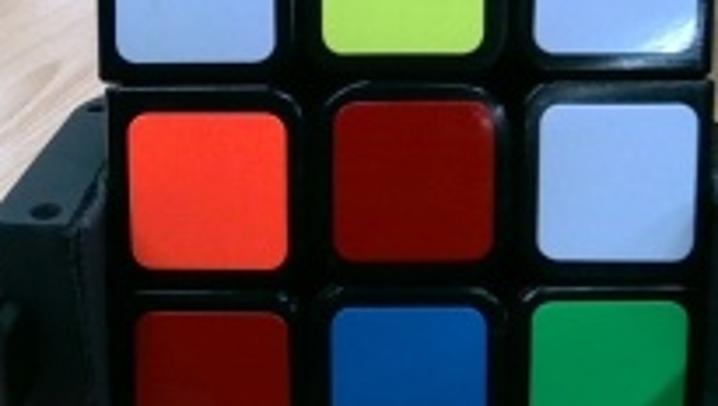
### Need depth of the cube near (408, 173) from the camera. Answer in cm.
7.6

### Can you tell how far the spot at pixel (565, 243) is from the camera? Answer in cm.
7.8

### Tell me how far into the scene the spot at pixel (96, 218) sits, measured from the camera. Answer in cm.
7.3

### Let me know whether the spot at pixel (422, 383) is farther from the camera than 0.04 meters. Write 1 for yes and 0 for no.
1

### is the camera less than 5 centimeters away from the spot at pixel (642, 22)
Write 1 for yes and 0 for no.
0

